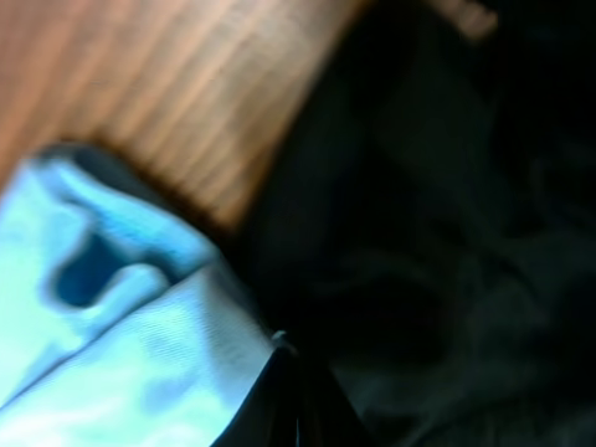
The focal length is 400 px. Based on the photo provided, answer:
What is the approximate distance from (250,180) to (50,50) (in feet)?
0.215

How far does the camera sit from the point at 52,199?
0.380 feet

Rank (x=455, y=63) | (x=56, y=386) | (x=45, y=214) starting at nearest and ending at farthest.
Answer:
(x=455, y=63) → (x=45, y=214) → (x=56, y=386)

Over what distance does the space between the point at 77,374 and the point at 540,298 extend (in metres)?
0.160

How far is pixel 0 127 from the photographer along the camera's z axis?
0.401 ft

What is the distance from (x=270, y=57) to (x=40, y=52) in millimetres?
64

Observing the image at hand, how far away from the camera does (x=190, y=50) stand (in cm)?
10.7

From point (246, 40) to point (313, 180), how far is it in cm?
4.1

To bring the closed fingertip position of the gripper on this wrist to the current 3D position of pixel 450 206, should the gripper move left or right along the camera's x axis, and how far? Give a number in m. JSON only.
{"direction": "right", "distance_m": 0.042}

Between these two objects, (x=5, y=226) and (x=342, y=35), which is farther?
(x=5, y=226)

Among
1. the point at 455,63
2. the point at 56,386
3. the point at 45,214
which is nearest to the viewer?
the point at 455,63

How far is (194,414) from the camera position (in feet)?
0.445

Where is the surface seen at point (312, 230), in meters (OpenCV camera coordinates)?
(0.004, 0.002, 0.120)

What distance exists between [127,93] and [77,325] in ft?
0.259

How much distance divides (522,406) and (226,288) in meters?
0.111

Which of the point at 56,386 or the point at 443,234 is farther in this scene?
the point at 56,386

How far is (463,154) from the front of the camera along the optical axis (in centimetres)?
10.3

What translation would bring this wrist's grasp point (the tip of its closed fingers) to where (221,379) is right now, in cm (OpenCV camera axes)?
(-2.3, 1.3, 2.8)

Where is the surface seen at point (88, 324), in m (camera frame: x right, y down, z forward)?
(-0.070, 0.034, 0.133)

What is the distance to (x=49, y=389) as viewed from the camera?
0.149 meters

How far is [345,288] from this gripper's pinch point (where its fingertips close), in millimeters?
35

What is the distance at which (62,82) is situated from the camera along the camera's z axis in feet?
0.373

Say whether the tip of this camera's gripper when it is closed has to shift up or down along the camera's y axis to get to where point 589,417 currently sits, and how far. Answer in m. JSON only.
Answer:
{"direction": "down", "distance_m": 0.027}

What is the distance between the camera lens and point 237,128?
0.117 metres

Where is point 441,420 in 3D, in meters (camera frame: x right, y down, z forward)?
(0.055, 0.075, 0.154)

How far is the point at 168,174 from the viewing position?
0.415 feet

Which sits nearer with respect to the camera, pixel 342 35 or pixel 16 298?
pixel 342 35
